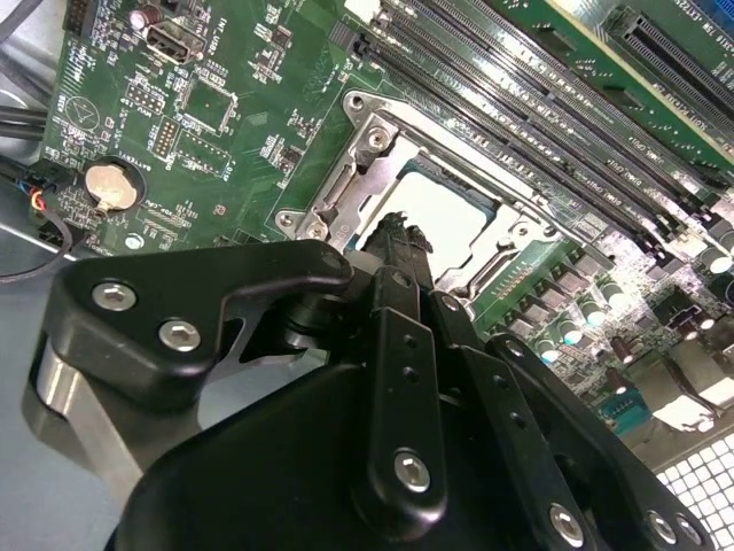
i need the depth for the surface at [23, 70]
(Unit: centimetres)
approx. 17.6 cm

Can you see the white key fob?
no

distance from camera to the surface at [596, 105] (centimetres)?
approx. 15.7 cm

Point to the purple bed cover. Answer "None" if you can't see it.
None

